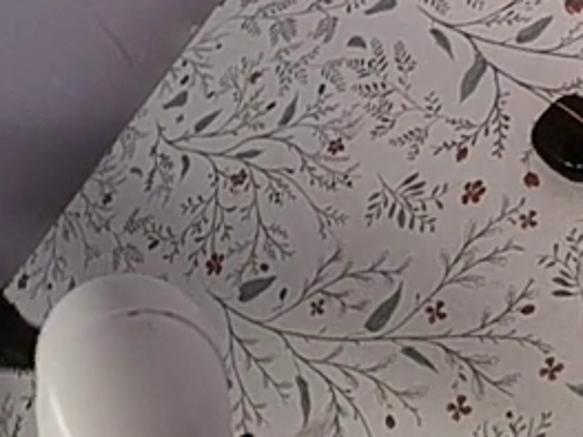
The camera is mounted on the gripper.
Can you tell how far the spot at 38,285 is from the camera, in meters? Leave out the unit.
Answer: 0.696
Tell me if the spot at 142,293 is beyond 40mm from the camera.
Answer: Yep.
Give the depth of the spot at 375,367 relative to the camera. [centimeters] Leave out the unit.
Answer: 45.0
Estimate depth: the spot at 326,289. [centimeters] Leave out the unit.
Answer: 50.0
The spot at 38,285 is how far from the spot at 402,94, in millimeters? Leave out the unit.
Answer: 387
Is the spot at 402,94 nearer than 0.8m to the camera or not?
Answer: Yep.
